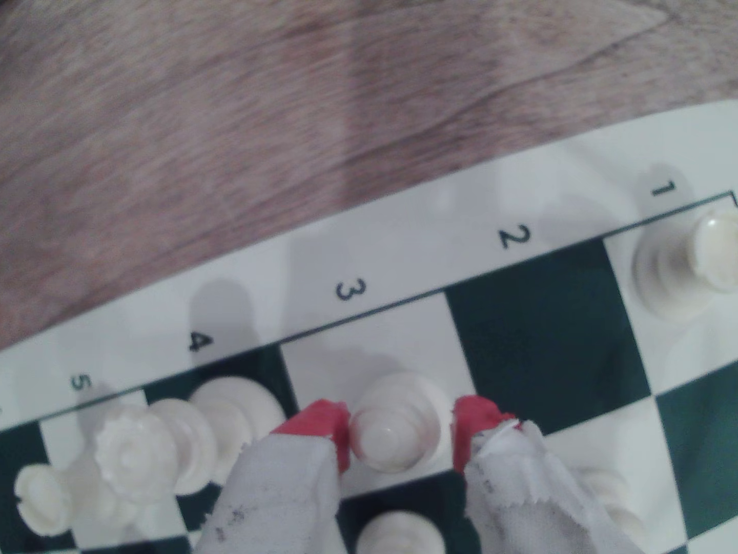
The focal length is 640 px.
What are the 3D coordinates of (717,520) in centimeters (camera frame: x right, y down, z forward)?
(8.1, 5.7, 11.7)

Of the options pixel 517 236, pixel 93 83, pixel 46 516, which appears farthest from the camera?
pixel 93 83

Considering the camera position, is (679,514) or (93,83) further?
(93,83)

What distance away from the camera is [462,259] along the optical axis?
13.7cm

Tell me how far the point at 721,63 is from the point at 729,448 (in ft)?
0.326

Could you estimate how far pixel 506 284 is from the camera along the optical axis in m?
0.135

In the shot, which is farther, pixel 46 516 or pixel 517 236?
pixel 517 236

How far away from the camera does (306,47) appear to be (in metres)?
0.152

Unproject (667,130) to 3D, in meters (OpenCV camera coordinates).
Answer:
(0.072, -0.036, 0.135)

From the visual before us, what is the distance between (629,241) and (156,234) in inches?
4.44

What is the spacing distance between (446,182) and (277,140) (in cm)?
4.2

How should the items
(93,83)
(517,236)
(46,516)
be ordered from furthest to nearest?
(93,83), (517,236), (46,516)

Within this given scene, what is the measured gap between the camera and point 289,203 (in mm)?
146

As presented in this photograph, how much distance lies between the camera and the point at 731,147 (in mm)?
131

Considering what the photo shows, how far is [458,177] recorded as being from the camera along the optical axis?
0.461 feet

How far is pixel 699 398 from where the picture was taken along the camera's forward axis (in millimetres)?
124

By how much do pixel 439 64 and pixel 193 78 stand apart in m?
0.065

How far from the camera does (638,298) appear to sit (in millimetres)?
130

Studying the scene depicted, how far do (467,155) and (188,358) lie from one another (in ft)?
0.262

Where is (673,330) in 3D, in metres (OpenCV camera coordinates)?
(0.068, 0.012, 0.127)

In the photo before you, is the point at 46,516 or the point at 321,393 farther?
the point at 321,393

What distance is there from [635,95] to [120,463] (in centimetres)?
13.7

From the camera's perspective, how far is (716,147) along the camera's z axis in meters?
0.132
